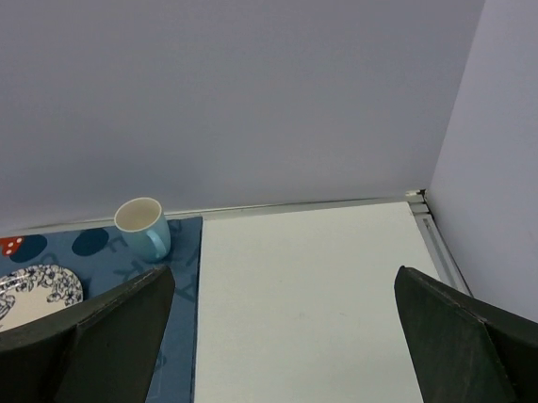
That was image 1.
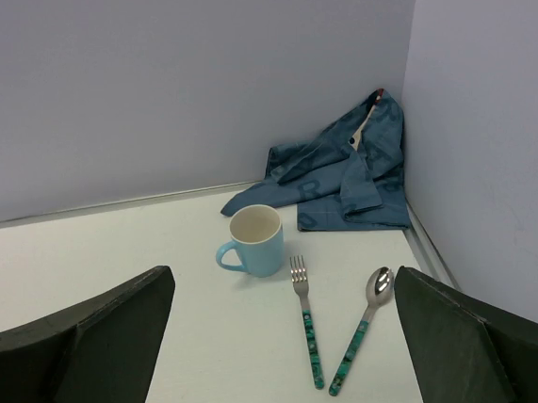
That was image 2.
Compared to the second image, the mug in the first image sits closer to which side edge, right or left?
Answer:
Left.
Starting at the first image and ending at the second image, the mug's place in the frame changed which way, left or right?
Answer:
Right.
